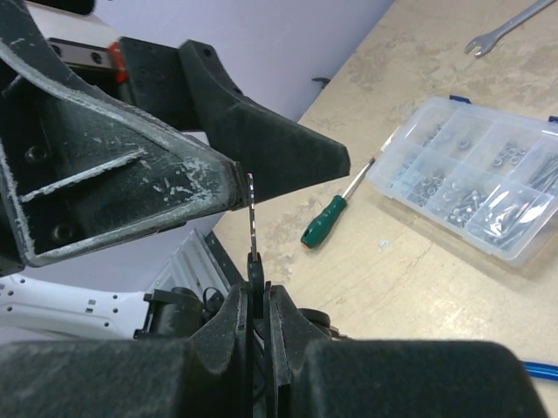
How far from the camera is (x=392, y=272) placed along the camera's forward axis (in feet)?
1.47

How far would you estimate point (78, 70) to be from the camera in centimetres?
16.8

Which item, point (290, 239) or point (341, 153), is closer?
point (341, 153)

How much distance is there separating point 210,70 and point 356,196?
1.218 feet

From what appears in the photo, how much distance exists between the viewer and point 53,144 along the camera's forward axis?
137 mm

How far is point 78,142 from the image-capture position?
130 mm

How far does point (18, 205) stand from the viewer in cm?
12.5

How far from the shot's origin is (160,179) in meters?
0.12

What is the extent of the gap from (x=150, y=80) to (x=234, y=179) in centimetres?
11.8

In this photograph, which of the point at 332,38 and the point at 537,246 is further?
the point at 332,38

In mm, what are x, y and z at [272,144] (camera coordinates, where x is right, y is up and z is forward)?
(-3, 32, 185)

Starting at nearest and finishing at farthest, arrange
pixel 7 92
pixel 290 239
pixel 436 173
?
1. pixel 7 92
2. pixel 436 173
3. pixel 290 239

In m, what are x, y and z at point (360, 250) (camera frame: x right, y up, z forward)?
(0.105, -0.054, 0.492)

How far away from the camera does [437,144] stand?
1.451ft

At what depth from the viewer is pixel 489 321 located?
1.168ft

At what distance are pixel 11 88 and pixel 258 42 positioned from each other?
0.60 meters

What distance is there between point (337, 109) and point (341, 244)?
271mm

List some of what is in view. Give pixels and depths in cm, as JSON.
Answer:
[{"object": "worktop", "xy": [447, 288], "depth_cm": 39.6}]
